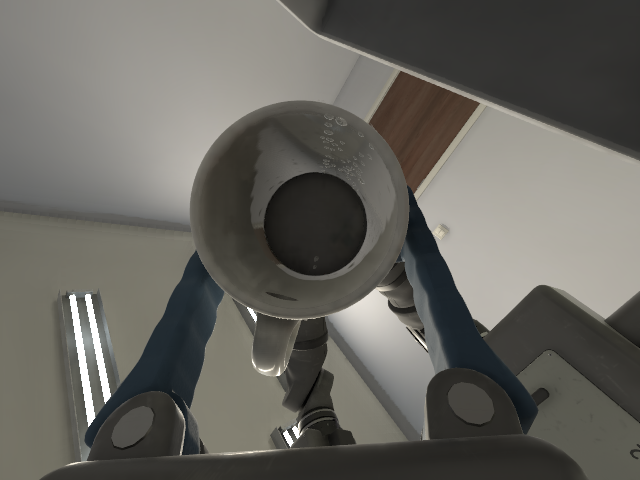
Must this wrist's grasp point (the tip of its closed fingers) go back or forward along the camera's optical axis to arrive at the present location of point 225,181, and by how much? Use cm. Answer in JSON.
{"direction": "back", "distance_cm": 4.9}

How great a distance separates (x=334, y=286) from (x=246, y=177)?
0.067 metres

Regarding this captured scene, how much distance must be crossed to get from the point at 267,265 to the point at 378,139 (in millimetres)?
93

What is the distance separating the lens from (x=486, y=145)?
2.059m

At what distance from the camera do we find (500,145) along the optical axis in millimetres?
2004

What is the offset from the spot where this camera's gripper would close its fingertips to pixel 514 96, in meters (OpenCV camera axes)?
(0.136, -0.083, 0.027)

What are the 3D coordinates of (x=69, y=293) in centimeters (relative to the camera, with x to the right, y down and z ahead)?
(-141.2, 30.2, 168.8)

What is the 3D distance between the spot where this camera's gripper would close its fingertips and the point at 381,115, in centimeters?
273.5

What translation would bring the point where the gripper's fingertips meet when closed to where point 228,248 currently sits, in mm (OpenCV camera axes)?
(-36, 18, -46)

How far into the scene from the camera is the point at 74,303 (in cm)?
165.3

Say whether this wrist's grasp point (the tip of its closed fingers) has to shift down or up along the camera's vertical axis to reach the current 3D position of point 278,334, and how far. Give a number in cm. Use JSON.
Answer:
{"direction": "down", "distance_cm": 5.2}

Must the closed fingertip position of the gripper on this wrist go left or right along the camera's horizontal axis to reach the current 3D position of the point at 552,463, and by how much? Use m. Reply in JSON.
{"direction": "right", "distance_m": 0.040}

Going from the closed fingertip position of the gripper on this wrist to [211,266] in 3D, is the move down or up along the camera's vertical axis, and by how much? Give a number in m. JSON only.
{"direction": "down", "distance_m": 0.024}

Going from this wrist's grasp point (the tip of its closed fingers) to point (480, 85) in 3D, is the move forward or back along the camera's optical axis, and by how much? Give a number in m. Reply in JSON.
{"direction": "forward", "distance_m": 0.042}

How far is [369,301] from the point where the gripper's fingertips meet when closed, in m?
2.461

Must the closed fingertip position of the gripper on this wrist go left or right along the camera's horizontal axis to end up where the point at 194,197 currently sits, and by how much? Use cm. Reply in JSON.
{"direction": "left", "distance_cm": 4.2}

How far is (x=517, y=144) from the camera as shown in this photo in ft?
6.367

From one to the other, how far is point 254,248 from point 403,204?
0.299ft

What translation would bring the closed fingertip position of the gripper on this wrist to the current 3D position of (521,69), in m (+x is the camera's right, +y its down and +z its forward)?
(0.140, -0.100, 0.026)

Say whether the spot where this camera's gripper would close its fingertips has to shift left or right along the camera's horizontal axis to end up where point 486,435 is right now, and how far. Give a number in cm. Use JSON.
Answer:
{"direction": "right", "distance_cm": 3.7}
